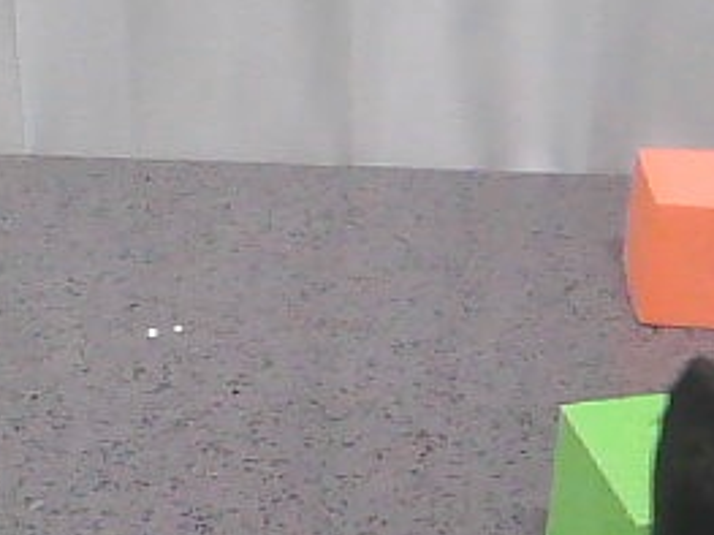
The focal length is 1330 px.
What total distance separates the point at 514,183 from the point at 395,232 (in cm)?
9.0

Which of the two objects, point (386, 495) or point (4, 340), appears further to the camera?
point (4, 340)

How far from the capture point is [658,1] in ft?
2.270

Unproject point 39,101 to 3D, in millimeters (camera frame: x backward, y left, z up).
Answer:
(-731, 176, 92)

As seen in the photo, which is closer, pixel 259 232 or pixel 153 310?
pixel 153 310

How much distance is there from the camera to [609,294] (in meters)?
0.618

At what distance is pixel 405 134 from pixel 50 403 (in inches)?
11.12

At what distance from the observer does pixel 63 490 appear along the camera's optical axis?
0.485 m

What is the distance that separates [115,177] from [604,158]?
10.55 inches

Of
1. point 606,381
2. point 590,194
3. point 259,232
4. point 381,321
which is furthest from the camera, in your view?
point 590,194

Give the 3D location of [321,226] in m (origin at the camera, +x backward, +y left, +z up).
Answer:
(-0.673, 0.018, 0.021)

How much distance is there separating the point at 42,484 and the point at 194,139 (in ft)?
0.963

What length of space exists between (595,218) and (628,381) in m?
0.151

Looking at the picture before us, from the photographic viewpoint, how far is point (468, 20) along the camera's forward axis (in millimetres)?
704

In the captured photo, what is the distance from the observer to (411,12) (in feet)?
2.307

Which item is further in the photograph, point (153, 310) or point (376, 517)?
point (153, 310)

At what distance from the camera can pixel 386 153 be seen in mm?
740

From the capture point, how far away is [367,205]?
698mm

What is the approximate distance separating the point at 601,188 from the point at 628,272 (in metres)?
0.110

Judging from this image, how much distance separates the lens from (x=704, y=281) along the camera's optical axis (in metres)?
0.581

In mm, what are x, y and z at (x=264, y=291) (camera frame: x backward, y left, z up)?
(-614, 43, -11)

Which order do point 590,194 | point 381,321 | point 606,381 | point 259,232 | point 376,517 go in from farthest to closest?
point 590,194
point 259,232
point 381,321
point 606,381
point 376,517

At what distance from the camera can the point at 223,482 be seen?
49.3 cm
